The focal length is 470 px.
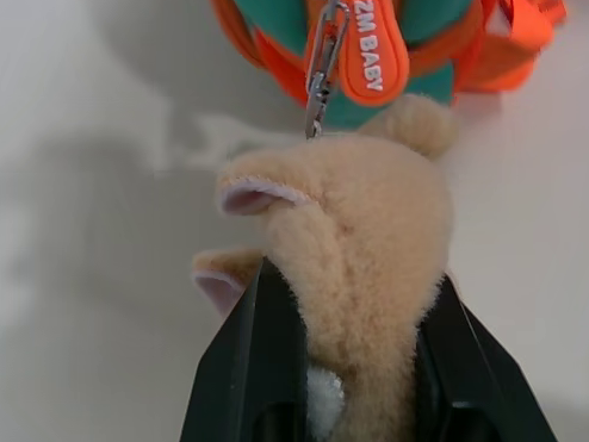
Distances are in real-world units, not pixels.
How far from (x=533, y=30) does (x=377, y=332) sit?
0.16 m

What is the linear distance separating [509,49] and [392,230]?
0.14 meters

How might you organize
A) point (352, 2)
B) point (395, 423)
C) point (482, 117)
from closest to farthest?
point (395, 423), point (352, 2), point (482, 117)

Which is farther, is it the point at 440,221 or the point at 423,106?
the point at 423,106

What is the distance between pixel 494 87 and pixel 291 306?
0.573ft

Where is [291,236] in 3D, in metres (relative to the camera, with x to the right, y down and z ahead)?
(0.000, 0.002, 0.072)

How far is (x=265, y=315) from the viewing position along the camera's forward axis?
0.07 meters

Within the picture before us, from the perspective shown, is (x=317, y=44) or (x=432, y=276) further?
(x=317, y=44)

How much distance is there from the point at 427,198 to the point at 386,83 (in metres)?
0.04

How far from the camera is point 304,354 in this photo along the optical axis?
0.198 ft

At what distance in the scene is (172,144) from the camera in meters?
0.24

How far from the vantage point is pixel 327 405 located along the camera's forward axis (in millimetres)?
64

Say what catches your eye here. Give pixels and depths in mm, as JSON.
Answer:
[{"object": "plush toy", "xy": [348, 254], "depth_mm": 69}]

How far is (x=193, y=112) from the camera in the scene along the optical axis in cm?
23.6

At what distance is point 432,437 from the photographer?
5.7cm

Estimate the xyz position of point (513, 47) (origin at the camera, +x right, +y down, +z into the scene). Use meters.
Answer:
(0.081, -0.064, 0.171)

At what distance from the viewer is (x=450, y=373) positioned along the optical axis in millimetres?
58

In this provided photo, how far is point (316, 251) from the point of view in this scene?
0.07m
